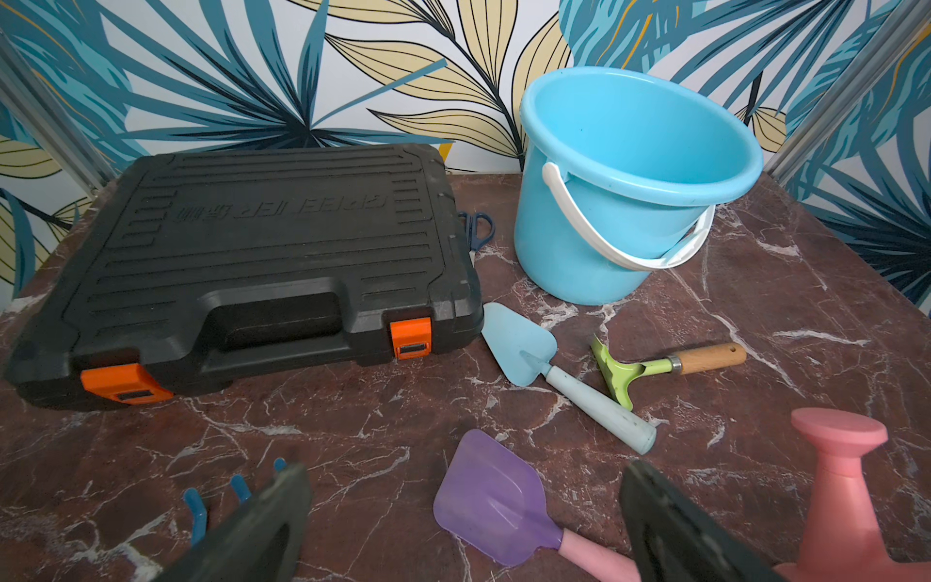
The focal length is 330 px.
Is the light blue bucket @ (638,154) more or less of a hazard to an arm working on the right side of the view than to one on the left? More.
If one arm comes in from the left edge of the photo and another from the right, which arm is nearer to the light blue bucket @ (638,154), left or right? Right.
